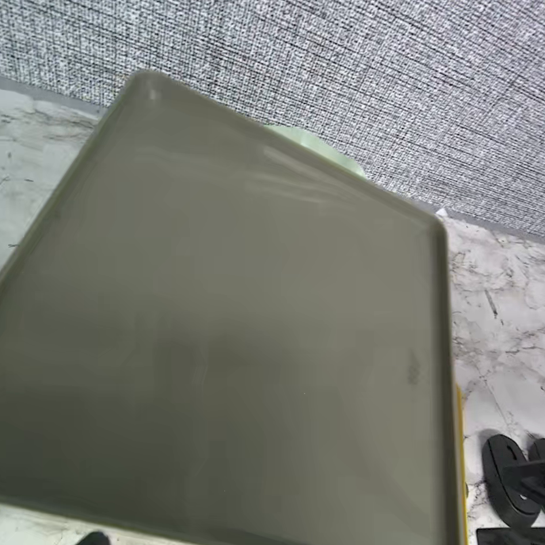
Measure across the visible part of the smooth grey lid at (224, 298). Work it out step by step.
True size ≈ 19.1 cm
Edges: (172, 537), (263, 128)
Size in pixels = √((263 - 172)² + (537 - 128)²) = 419 px
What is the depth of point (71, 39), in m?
0.411
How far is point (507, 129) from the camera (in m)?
0.563
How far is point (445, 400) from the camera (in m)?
0.192
